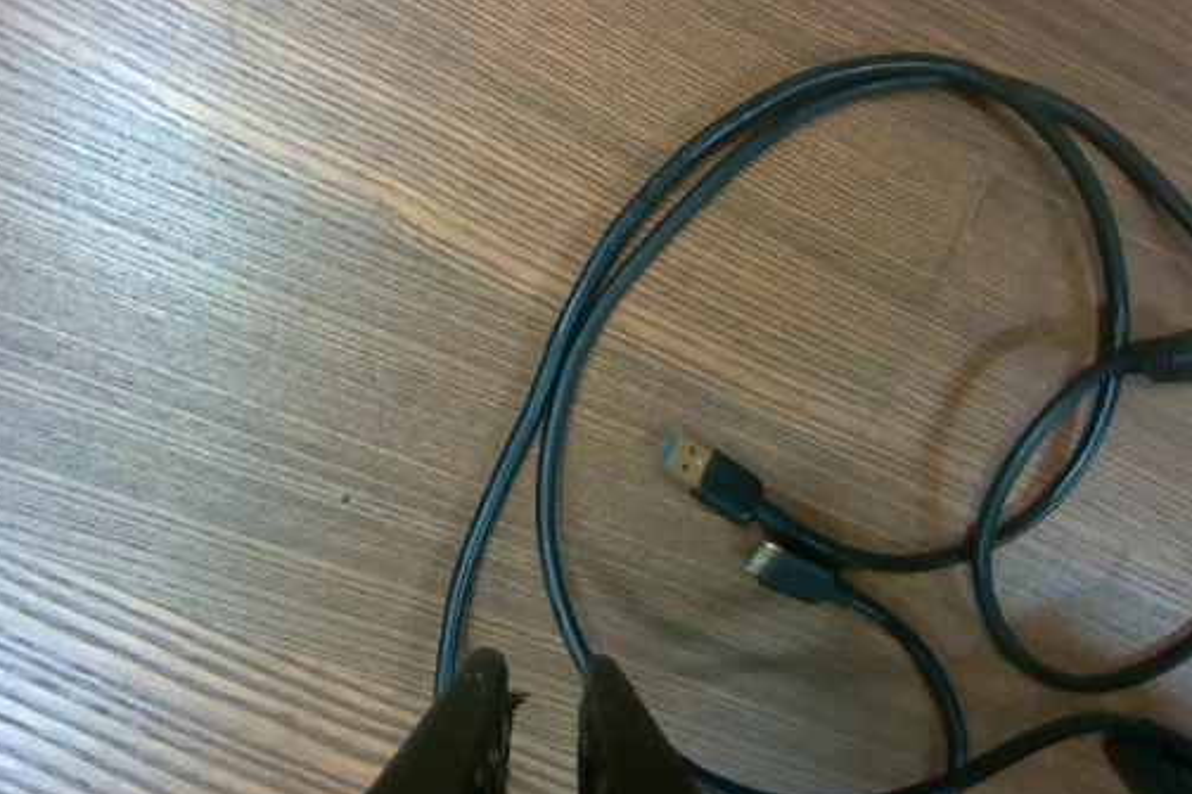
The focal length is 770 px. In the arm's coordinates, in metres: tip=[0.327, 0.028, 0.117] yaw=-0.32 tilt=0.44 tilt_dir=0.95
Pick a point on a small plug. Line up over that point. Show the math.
Small plug: at (1183, 356)
Going straight down, the gripper lands at: (486, 519)
Gap right in the picture ≈ 0.219 m
Gap up in the picture ≈ 0.049 m
Picture right, in the arm's axes = (cos(yaw), sin(yaw)) = (cos(-0.32), sin(-0.32)) = (0.949, -0.315)
Picture up, in the arm's axes = (-sin(yaw), cos(yaw)) = (0.315, 0.949)
Move = gap right × picture right + gap up × picture up = 0.219 × (0.949, -0.315) + 0.049 × (0.315, 0.949) = (0.223, -0.022) m
Target = tip + move = (0.327, 0.028) + (0.223, -0.022) = (0.550, 0.006) m
Length of the move = √(0.223² + (-0.022)²) = 0.224 m
Lined up before moving (within 0.02 m)? 0.224 ≥ 0.02, so no
